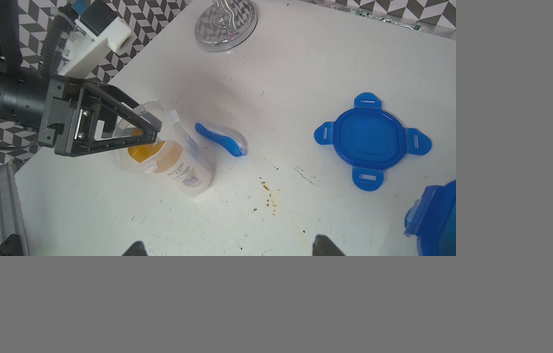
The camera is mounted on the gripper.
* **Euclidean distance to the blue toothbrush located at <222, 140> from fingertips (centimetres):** 25.9
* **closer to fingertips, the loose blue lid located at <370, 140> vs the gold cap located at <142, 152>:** gold cap
